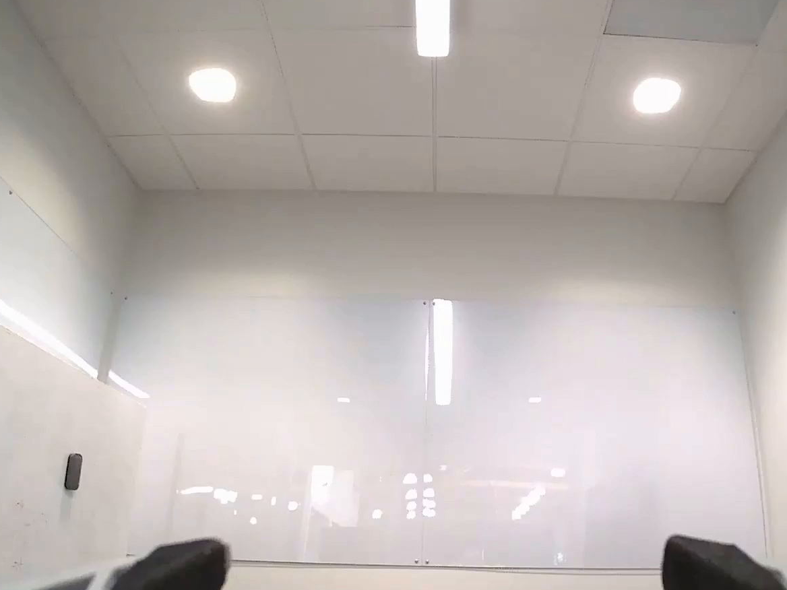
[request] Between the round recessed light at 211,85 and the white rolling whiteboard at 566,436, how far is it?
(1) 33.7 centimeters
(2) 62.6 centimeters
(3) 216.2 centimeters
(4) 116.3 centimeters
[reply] 3
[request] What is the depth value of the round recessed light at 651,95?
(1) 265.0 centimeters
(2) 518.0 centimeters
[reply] 1
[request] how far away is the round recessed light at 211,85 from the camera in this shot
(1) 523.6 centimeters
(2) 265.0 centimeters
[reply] 2
